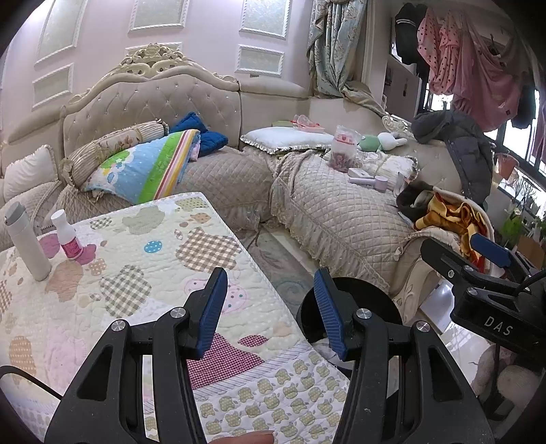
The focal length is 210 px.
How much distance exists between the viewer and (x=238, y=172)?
1.14 metres

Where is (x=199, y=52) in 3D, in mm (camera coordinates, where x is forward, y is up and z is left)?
(1257, 1429, 590)

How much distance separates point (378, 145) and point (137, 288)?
4.646 ft

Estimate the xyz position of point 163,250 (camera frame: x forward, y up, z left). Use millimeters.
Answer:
(384, -55, 215)

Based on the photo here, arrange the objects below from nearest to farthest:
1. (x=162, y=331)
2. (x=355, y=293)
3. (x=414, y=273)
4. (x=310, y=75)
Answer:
(x=162, y=331), (x=355, y=293), (x=414, y=273), (x=310, y=75)

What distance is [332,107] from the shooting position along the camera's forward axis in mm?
1624

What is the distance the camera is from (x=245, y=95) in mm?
1549

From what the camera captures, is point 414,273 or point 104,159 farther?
point 104,159

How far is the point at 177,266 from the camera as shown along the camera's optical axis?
1.165 ft

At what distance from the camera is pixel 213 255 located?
1.276 ft

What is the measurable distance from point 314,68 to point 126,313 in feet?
7.67

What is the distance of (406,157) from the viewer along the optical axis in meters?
1.06

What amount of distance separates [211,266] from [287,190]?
0.89 metres

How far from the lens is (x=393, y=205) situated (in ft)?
2.78

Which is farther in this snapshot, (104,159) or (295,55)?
(295,55)

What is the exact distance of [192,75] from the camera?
48.88 inches

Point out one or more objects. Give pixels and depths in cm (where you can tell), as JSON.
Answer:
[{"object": "small pink bottle", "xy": [68, 241]}, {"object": "black trash bin", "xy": [372, 301], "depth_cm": 37.6}, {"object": "white flask", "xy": [26, 239]}, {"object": "tabletop", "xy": [143, 273], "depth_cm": 32.8}]

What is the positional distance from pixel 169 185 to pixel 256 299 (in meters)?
0.83
